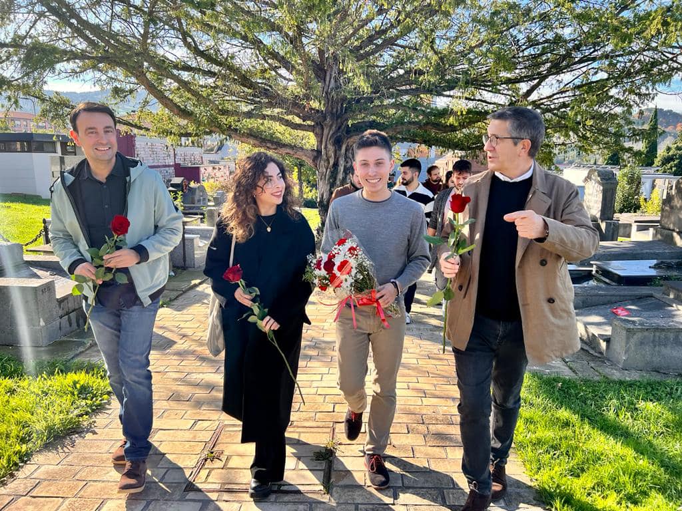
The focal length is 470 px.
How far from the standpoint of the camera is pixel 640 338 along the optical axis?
464 centimetres

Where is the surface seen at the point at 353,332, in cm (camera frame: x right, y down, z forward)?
(8, 48, 295)

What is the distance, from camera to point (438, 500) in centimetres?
279

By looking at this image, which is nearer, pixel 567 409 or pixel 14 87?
pixel 567 409

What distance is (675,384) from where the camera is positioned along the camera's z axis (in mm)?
4281

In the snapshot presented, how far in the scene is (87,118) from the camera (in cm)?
279

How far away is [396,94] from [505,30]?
7.73 ft

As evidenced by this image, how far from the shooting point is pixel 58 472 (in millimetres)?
3041

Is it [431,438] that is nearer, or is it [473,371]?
[473,371]

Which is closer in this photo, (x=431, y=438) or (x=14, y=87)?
(x=431, y=438)

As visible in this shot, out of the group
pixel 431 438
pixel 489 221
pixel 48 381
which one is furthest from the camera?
pixel 48 381

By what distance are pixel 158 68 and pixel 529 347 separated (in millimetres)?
7867

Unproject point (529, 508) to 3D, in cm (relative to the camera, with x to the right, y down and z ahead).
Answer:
(109, 146, 274)

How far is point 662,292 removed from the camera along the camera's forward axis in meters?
6.46

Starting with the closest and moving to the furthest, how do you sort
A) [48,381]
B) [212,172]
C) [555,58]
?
1. [48,381]
2. [555,58]
3. [212,172]

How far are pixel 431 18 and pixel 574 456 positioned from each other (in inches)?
287

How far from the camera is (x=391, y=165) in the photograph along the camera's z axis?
9.40ft

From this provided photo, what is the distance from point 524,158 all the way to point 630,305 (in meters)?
4.96

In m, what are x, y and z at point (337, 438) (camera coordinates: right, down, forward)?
(-0.03, 1.33, 3.46)

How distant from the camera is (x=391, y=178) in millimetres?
8336

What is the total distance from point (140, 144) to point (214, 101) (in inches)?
1284

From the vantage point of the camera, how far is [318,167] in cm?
1152

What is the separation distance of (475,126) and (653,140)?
3.70 meters
